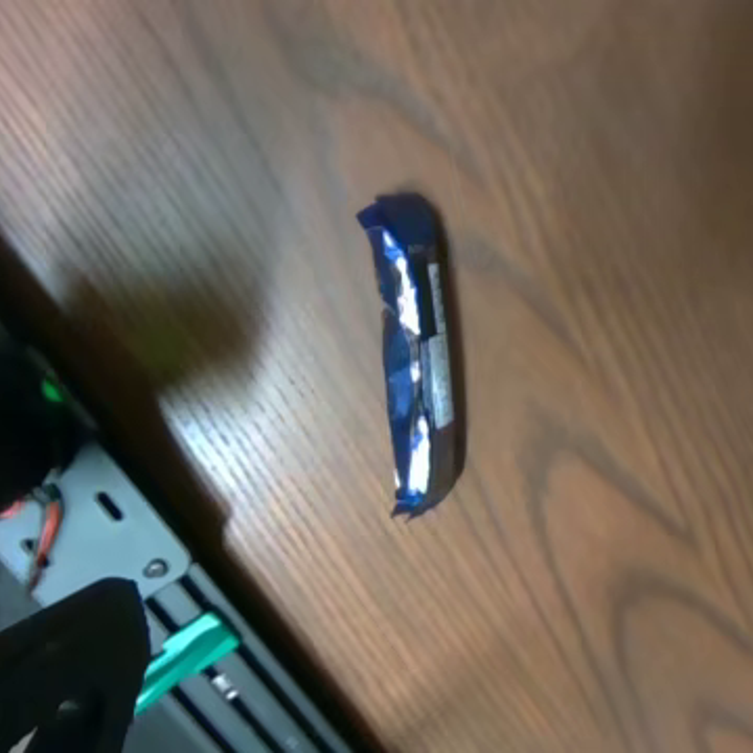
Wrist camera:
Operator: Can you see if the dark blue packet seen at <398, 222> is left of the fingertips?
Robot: Yes
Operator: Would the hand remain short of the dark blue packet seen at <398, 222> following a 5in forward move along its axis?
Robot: Yes
